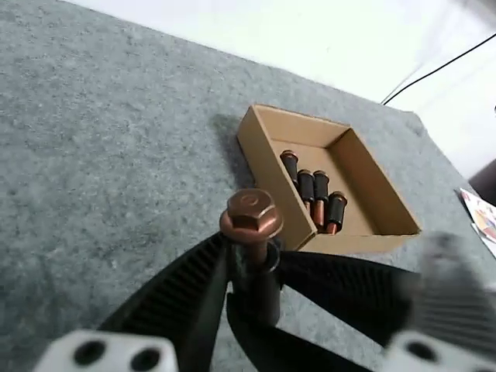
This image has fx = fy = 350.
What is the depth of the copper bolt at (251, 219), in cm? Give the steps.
Actual size ≈ 2.0 cm
Edge pixels: (239, 244), (266, 192)
Size in pixels = sqrt((266 - 239)^2 + (244 - 192)^2) = 59 px
Distance from the camera = focal length * actual size / size in pixels = 350 * 2.0 / 59 = 11.9 cm
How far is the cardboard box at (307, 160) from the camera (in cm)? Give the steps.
Actual size ≈ 17.2 cm
Edge pixels: (277, 108), (361, 252)
Size in pixels = sqrt((361 - 277)^2 + (252 - 108)^2) = 167 px
Distance from the camera = focal length * actual size / size in pixels = 350 * 17.2 / 167 = 36.0 cm
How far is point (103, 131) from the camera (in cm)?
29.2
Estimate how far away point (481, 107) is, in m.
0.846
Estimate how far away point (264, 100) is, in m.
0.461
